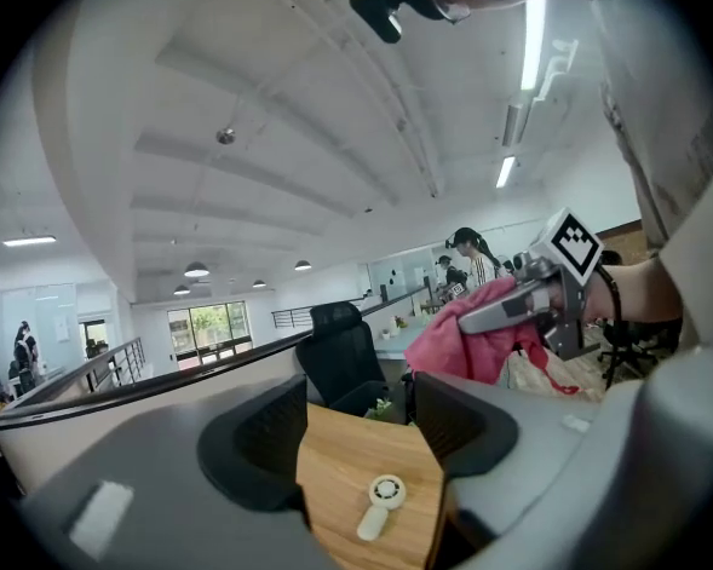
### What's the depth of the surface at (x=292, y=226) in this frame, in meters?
5.182 m

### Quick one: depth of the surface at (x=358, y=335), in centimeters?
112.4 cm

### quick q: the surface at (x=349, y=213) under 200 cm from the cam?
no

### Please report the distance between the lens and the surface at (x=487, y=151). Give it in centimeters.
266.7 cm

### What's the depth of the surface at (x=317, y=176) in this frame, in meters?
3.523 m

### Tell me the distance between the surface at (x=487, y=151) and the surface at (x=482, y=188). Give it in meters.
1.622 m

